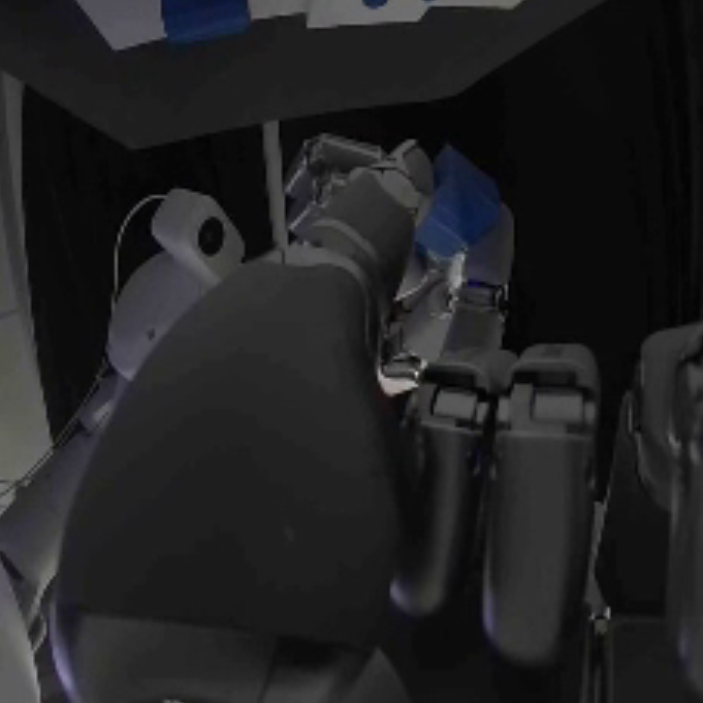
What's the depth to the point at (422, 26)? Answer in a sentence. The camera is 37.0 centimeters from the point at (422, 26).
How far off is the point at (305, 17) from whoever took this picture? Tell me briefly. Maybe 31.5 centimeters.
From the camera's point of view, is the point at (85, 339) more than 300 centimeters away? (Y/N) N
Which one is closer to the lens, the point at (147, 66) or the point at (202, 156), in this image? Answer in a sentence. The point at (147, 66) is closer to the camera.
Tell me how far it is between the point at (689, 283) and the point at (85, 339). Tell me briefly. Straight line: 187.1 centimeters.
